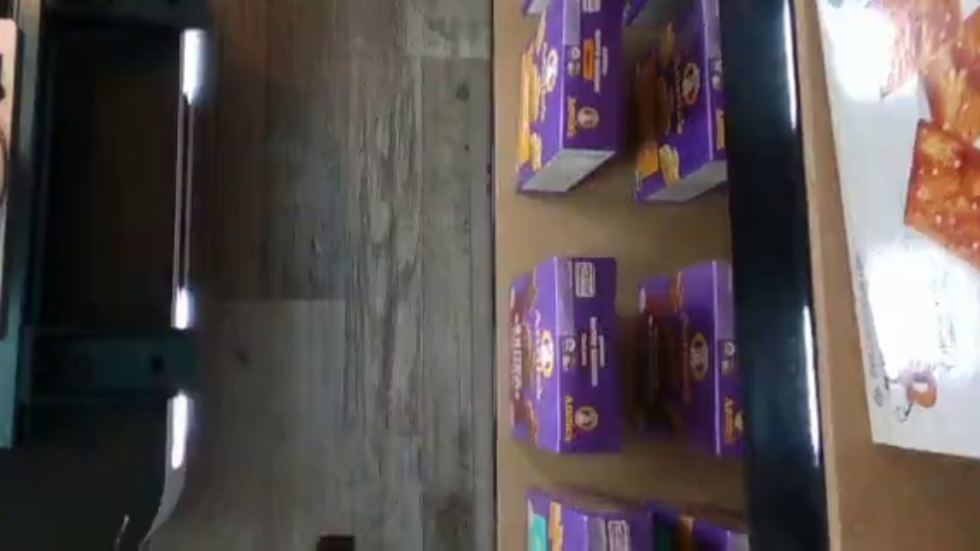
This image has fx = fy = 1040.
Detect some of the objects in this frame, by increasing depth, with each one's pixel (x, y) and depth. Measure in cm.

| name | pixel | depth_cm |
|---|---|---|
| purple snack box | [565, 392] | 73.8 |
| purple snack box | [691, 367] | 80.1 |

